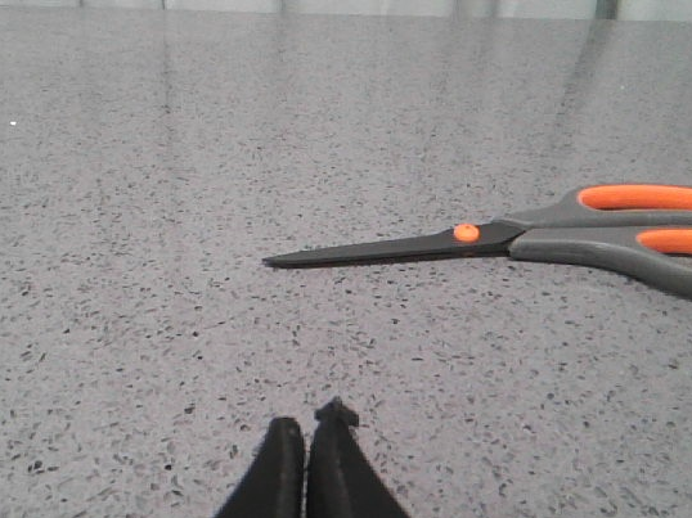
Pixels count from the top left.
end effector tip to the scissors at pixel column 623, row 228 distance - 20 cm.
